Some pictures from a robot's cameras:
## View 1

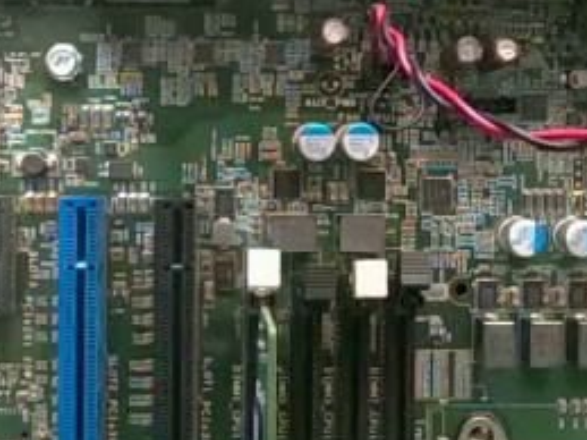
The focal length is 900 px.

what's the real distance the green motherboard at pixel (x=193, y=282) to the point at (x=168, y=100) About 4.1 centimeters
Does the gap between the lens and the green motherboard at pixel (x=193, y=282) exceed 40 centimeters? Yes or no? No
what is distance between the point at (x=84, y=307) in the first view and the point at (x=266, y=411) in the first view About 4.6 centimeters
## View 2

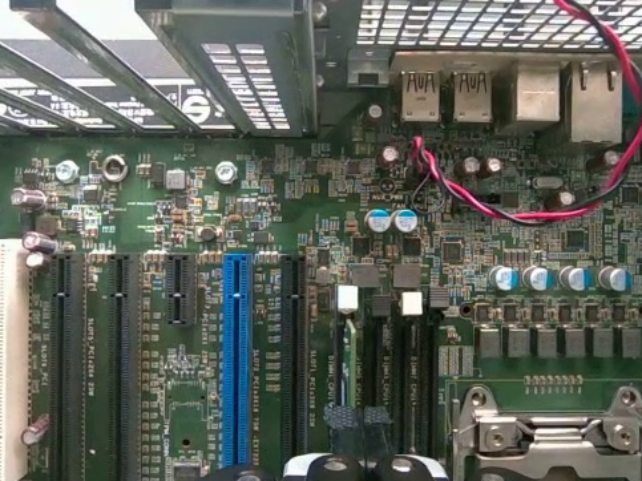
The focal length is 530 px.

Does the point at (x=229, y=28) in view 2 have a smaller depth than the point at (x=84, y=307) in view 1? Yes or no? Yes
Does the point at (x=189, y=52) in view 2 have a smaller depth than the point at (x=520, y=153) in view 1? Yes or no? Yes
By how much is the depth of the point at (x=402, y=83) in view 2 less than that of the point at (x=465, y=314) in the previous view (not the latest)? 2.9 centimeters
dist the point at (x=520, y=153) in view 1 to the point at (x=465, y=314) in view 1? About 3.8 centimeters
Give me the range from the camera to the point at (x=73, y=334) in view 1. About 19.2 centimeters
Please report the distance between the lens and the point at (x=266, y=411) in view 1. About 20.0 centimeters
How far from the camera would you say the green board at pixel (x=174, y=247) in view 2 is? About 19.5 centimeters
